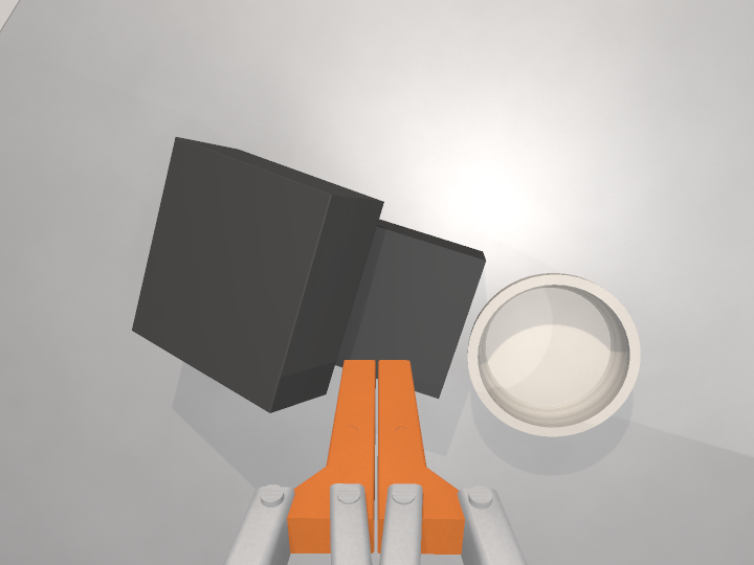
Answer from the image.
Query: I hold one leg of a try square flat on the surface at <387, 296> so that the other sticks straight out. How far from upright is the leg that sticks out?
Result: 0 degrees
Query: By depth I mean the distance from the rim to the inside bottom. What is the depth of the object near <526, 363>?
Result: 1.6 centimeters
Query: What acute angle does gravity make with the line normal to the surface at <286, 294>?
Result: 25 degrees
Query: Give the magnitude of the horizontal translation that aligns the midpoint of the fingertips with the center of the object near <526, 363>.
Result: 7.4 centimeters
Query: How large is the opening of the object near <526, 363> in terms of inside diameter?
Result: 6.8 centimeters
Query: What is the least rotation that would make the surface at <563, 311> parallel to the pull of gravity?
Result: 90 degrees
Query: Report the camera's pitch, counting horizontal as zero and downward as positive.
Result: 78 degrees
